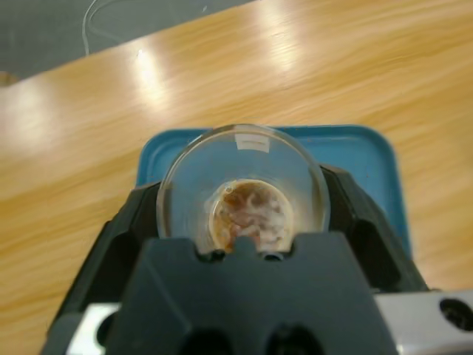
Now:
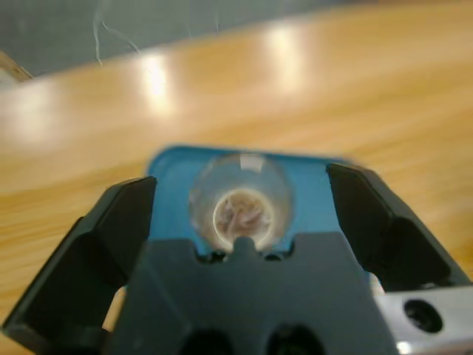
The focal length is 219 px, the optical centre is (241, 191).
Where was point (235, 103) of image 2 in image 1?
[230, 81]
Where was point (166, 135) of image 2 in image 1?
[161, 121]
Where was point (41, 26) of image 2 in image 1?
[31, 30]
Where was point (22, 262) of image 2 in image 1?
[30, 263]
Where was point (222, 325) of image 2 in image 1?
on the gripper
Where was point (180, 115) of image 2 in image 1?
[174, 99]
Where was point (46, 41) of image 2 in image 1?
[38, 44]
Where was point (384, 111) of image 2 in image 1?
[392, 74]
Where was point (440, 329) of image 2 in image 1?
on the gripper
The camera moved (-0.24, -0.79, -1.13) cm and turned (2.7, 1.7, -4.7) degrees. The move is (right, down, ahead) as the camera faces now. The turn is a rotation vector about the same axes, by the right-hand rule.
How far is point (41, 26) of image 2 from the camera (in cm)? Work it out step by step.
Match in image 1: (31, 30)
Lens distortion: too large to triangulate
Depth ≈ 131.1 cm
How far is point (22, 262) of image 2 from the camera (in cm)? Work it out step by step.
Match in image 1: (30, 263)
Lens distortion: too large to triangulate
Depth ≈ 23.0 cm
